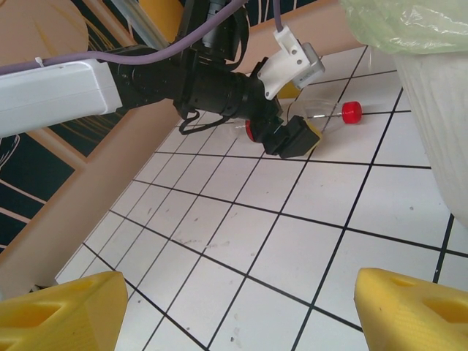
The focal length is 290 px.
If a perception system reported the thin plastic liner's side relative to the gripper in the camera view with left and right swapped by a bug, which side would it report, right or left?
Left
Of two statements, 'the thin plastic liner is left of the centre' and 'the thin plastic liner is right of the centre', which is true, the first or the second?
The second
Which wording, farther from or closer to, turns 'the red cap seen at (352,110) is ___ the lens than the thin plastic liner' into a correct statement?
Farther from
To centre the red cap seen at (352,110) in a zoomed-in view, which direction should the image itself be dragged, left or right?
Left
